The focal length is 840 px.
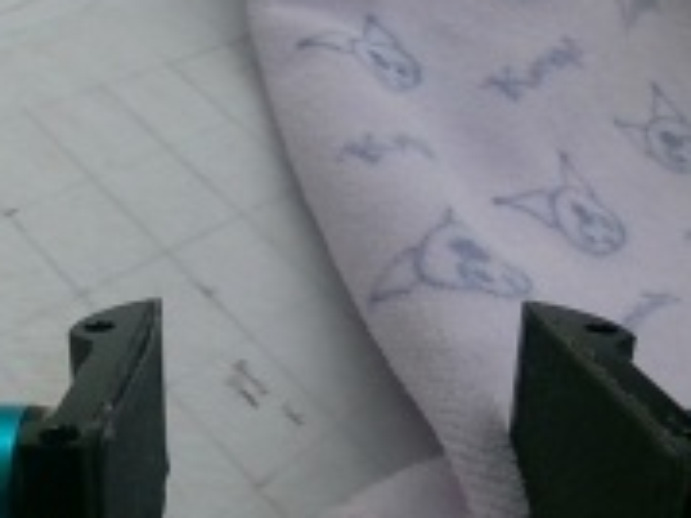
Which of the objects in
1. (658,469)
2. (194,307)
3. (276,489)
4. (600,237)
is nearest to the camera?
(658,469)

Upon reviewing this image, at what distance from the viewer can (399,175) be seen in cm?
15.6

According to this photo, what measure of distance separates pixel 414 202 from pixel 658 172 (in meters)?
0.070

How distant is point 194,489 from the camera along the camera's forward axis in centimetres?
12.8

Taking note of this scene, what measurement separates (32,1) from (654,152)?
150 mm

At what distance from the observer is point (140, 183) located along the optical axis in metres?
0.171

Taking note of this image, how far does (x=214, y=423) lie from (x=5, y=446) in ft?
0.212

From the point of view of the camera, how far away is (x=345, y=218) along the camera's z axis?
0.159 m

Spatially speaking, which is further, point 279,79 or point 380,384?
point 279,79

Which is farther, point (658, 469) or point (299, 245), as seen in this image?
point (299, 245)

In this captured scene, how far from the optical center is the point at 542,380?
0.096 meters

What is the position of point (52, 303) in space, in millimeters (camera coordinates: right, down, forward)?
(-52, 8, 144)

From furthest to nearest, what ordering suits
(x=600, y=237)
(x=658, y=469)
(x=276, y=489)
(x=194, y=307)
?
1. (x=600, y=237)
2. (x=194, y=307)
3. (x=276, y=489)
4. (x=658, y=469)

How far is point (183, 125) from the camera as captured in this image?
0.188m

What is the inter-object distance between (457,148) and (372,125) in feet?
0.067

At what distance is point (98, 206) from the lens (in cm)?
16.3

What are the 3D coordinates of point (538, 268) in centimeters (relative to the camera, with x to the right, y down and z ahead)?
(3.5, 0.2, 15.9)

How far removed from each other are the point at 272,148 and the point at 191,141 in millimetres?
19

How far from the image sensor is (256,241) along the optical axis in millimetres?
170

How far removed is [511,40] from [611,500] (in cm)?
14.0

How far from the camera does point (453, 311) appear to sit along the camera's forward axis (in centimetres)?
12.4

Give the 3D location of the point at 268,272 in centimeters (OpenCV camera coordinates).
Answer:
(-1.6, 0.3, 16.4)

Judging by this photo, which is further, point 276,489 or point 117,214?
point 117,214
